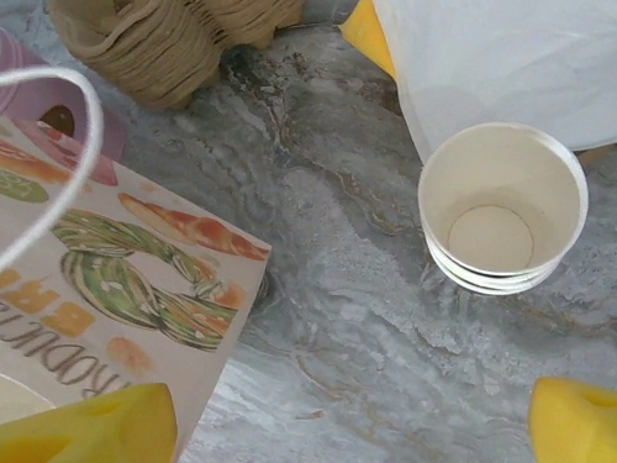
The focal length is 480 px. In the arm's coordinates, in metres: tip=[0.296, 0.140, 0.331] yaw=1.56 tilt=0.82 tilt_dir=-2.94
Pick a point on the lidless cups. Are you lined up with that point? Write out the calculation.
Lidless cups: pixel (502, 209)
Going straight down, the gripper lands at: (439, 397)
Offset right in the picture ≈ 0.060 m
Offset up in the picture ≈ 0.132 m
Picture right, in the arm's axes = (cos(yaw), sin(yaw)) = (cos(1.56), sin(1.56)) = (0.011, 1.000)
Picture up, in the arm's axes = (-sin(yaw), cos(yaw)) = (-1.000, 0.011)
Move = offset right * picture right + offset up * picture up = 0.060 * (0.011, 1.000) + 0.132 * (-1.000, 0.011) = (-0.131, 0.061) m
New position = tip + move = (0.296, 0.140) + (-0.131, 0.061) = (0.165, 0.201) m
Length of the move = sqrt((-0.131)^2 + 0.061^2) = 0.145 m
Lined up (within 0.02 m)? 0.145 >= 0.02, so no
